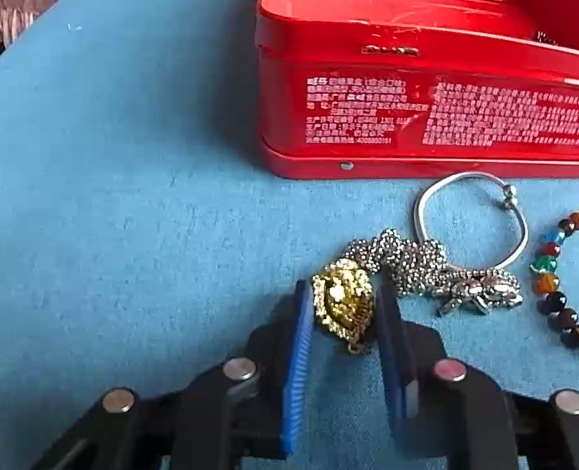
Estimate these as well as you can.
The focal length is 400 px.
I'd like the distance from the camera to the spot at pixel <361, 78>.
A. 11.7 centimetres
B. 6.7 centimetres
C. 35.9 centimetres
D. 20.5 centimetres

A.

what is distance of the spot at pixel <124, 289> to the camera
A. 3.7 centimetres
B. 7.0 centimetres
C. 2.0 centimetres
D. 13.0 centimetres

D.

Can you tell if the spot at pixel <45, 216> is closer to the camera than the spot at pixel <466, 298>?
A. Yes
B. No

B.

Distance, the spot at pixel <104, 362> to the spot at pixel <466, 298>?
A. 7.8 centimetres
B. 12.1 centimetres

B.

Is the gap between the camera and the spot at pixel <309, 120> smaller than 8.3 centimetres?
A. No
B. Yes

A.

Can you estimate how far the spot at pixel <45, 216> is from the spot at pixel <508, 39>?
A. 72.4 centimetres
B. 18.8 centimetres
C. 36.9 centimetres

B.

